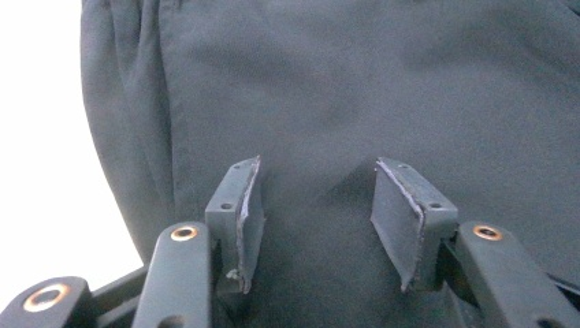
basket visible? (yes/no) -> no
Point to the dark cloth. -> x=342, y=88
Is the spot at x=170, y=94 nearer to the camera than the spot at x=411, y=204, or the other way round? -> the spot at x=411, y=204
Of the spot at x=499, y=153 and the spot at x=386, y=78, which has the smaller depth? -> the spot at x=499, y=153
